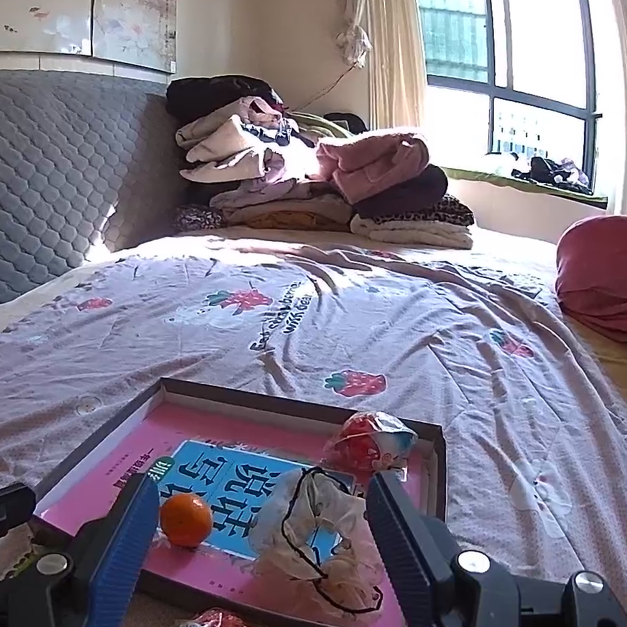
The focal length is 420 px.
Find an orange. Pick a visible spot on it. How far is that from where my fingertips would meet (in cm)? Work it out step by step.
Where the fingertips would meet: pixel (269, 487), depth ≈ 12.9 cm
Orange: pixel (184, 514), depth ≈ 27.2 cm
Forward = object depth − fingertip depth = 27.2 − 12.9 = 14.3 cm
Right of the fingertips ≈ -5.7 cm
Down from the fingertips ≈ 6.1 cm
Distance = √(forward² + right² + down²) = √(14.3² + (-5.7)² + 6.1²) = 16.6 cm
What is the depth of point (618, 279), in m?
0.558
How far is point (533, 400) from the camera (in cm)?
42.4
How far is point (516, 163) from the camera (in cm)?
230.1
